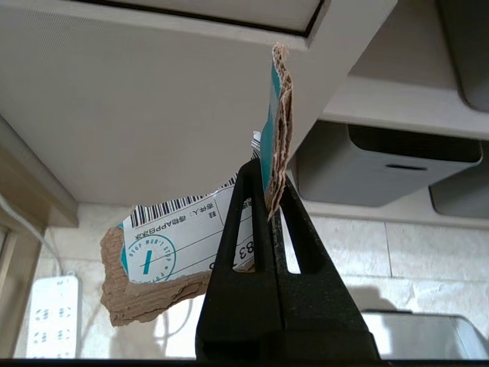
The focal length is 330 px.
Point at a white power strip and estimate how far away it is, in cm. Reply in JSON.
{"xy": [53, 330], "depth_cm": 67.6}
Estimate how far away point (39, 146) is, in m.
0.508
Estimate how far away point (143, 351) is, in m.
0.718
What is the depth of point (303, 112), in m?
0.408
